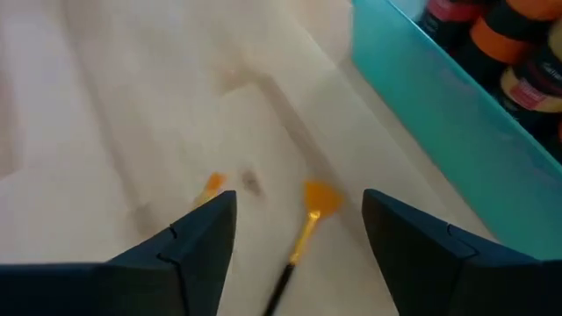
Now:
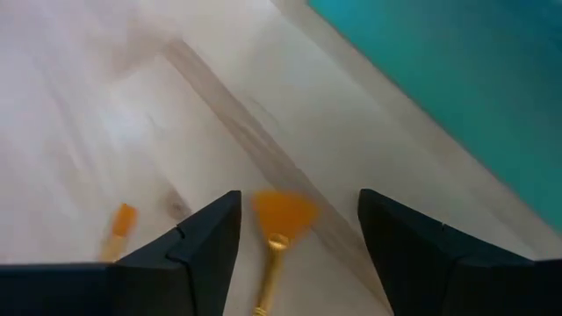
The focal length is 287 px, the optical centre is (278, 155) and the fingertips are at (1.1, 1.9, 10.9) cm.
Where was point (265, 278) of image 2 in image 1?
[300, 235]
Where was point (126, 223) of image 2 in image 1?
[217, 182]
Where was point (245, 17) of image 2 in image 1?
[314, 68]
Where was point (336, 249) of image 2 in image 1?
[350, 227]
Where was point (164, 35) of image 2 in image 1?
[259, 72]
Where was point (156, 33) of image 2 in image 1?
[253, 70]
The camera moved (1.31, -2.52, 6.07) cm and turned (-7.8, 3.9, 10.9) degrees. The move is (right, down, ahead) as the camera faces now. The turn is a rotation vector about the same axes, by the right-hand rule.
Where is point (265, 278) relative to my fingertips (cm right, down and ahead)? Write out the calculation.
Match in image 1: (300, 235)
Lens distortion: small
Corrected for the turn = (300, 235) rotated by (7.8, -3.9, -10.9) degrees = (291, 191)
Disparity in y = 191 - 278 = -87 px
Pixels from centre = 191 - 155 = 36 px
Depth = (focal length * move down - pixels from centre * move ahead) / disparity = (287 * (-2.52) - 36 * 6.07) / (-87) = (-723.24 - 218.52) / (-87) = -941.76 / (-87) = 10.8 cm
Right of the camera = (x - centre x) * depth / focal length = (265 - 278) * 10.8 / 287 = -0.5 cm
Down from the camera = (y - centre y) * depth / focal length = (278 - 155) * 10.8 / 287 = 4.6 cm
From the fingertips = (right, down, depth) - fingertips = (-0.5, 4.6, 10.8) - (1.1, 1.9, 10.9) = (-1.6, 2.7, -0.1) cm
If I closed now, would that point be between the fingertips? no
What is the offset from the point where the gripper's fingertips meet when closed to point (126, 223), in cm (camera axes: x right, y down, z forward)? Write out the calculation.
Match in image 1: (217, 182)
Lens distortion: small
Corrected for the turn = (217, 182) rotated by (7.8, -3.9, -10.9) degrees = (199, 156)
Disparity in x = 199 - 126 = 73 px
Pixels from centre = 199 - 278 = -79 px
Depth = (focal length * move right - pixels from centre * move ahead) / disparity = (287 * 1.31 - (-79) * 6.07) / 73 = (375.97 - (-479.53)) / 73 = 855.5 / 73 = 11.7 cm
Right of the camera = (x - centre x) * depth / focal length = (126 - 278) * 11.7 / 287 = -6.2 cm
Down from the camera = (y - centre y) * depth / focal length = (223 - 155) * 11.7 / 287 = 2.8 cm
From the fingertips = (right, down, depth) - fingertips = (-6.2, 2.8, 11.7) - (1.1, 1.9, 10.9) = (-7.3, 0.9, 0.8) cm
If I closed now, would that point be between the fingertips? no
